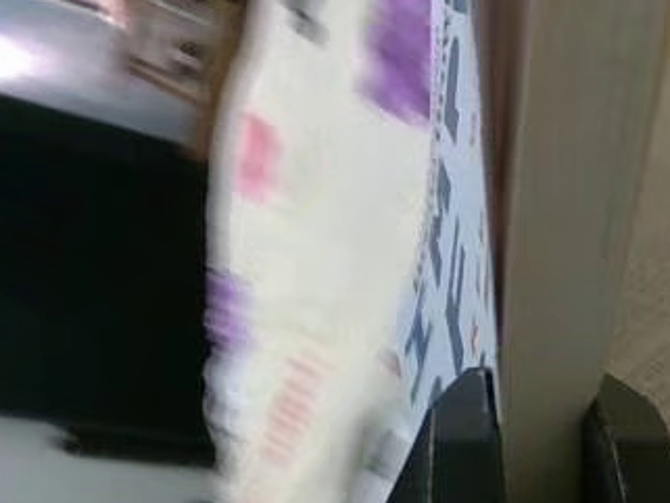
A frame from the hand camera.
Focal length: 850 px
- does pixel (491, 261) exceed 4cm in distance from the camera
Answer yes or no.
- yes
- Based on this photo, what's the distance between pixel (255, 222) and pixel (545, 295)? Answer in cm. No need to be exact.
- 64cm
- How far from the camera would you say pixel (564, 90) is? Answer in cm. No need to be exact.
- 8cm
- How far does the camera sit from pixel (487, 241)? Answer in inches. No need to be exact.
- 3in
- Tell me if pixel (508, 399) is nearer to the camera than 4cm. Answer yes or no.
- no
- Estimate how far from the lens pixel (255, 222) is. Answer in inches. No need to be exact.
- 28in
